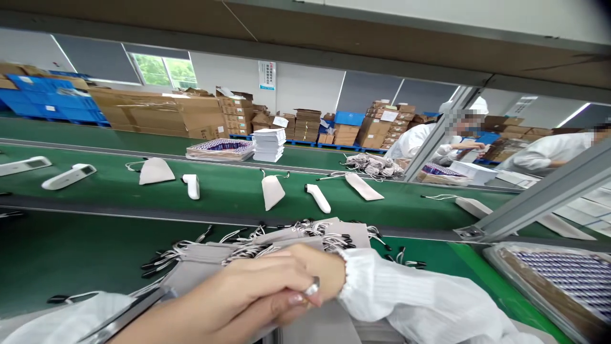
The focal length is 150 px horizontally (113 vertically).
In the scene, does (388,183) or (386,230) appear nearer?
(386,230)

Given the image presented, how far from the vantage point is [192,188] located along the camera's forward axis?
0.426m

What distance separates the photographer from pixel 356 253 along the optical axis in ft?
0.626

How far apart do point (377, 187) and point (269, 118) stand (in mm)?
3162

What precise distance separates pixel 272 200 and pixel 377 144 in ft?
11.105

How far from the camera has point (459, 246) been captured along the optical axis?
14.09 inches

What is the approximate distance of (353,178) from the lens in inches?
23.04

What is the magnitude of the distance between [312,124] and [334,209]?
2936mm

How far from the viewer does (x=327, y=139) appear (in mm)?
3356

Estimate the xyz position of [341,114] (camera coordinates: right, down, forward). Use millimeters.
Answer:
(599, -1490, 2828)

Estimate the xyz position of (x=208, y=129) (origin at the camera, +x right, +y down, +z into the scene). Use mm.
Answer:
(-766, -441, 1127)

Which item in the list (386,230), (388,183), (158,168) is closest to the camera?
(386,230)

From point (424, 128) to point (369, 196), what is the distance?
32.03 inches

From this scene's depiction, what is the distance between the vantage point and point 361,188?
0.539 m

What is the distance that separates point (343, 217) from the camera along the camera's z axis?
41.4 centimetres

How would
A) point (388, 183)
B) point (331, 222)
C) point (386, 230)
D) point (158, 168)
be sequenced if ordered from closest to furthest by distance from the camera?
1. point (331, 222)
2. point (386, 230)
3. point (158, 168)
4. point (388, 183)

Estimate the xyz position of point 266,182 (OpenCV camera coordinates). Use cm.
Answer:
(-14.0, 3.9, 47.9)

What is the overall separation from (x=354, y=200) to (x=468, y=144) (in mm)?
875

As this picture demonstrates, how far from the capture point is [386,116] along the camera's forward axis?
278.7cm

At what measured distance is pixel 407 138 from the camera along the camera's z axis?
1004mm

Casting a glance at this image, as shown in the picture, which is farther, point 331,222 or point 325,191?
point 325,191

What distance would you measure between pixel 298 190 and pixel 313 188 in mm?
64
